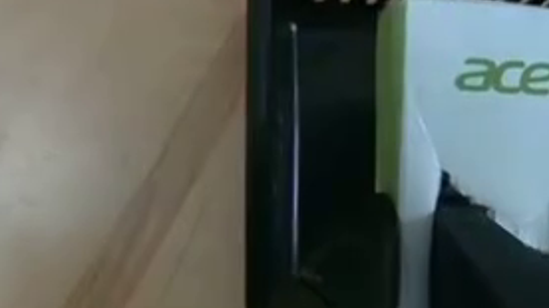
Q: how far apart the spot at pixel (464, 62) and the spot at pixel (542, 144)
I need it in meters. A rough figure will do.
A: approx. 0.02 meters
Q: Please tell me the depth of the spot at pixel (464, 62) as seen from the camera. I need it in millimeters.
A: approx. 95 millimeters
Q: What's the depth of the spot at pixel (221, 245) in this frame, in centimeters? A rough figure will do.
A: approx. 17 centimeters
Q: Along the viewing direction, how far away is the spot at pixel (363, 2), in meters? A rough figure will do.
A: approx. 0.16 meters
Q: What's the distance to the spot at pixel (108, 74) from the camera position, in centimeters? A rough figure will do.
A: approx. 17 centimeters
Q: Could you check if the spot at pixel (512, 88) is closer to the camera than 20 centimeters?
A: yep
